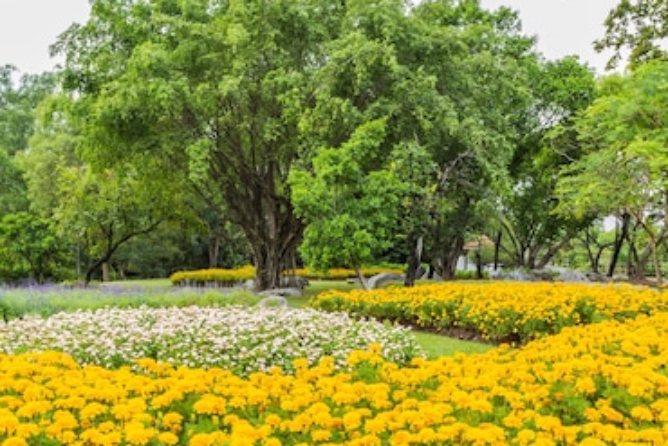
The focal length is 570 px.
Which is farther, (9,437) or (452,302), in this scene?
(452,302)

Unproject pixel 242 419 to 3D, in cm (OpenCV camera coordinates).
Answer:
(-53, 114, 320)

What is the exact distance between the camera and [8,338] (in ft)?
23.4

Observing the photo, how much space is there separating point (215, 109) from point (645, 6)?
1222 centimetres

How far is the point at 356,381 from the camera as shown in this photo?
4181 millimetres

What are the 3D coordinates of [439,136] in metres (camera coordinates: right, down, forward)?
(3.06, -2.52, 17.88)

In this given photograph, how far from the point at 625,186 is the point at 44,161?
987 inches

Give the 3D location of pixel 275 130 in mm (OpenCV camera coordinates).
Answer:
(-1847, -2763, 17746)

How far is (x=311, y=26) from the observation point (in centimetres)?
1801

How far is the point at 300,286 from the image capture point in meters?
21.8

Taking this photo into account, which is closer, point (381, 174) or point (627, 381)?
point (627, 381)

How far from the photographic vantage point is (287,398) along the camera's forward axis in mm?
3470

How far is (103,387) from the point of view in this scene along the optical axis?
137 inches

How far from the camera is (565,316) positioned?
9847 millimetres

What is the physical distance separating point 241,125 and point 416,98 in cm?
546

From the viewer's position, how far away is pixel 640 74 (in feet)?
48.8

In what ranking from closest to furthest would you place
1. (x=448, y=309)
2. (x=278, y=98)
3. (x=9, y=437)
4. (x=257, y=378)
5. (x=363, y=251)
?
(x=9, y=437), (x=257, y=378), (x=448, y=309), (x=363, y=251), (x=278, y=98)

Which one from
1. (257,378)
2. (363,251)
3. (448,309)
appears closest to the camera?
(257,378)

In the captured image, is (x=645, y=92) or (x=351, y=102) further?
(x=351, y=102)

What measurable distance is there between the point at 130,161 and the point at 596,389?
1760 centimetres

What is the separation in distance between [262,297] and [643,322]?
9.86 metres

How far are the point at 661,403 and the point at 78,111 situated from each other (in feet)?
59.1

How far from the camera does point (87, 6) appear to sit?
19391mm
